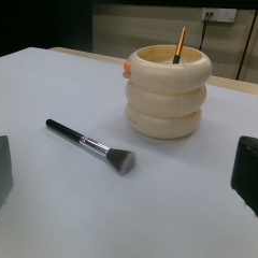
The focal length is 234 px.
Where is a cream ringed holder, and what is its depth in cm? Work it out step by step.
Pixel: (167, 91)
Edges: (126, 91), (205, 91)
Size in the image = 205 - 126 = 79 px
True size ≈ 9.5 cm
Depth = focal length × true size / size in the image = 234 × 9.5 / 79 = 28.1 cm
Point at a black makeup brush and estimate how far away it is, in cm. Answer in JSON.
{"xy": [90, 145], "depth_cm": 28.6}
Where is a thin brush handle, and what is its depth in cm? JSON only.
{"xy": [178, 44], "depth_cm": 30.7}
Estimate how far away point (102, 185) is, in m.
0.244
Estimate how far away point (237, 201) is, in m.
0.218
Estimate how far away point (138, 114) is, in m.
0.300
